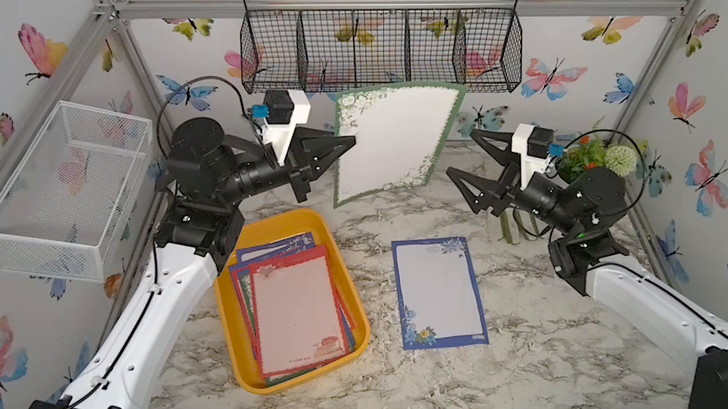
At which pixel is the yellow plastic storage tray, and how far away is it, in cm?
(297, 223), 99.9 cm
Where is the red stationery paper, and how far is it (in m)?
(291, 293), 1.301 m
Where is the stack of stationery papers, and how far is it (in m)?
(288, 294), 1.295 m
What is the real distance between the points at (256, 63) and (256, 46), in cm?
4.3
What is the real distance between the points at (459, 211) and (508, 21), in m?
0.432
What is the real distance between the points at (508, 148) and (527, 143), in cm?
10.4
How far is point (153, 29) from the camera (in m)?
1.012
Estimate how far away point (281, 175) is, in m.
0.583
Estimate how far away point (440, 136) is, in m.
0.665
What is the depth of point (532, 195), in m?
0.659
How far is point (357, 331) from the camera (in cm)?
90.2
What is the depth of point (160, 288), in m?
0.478
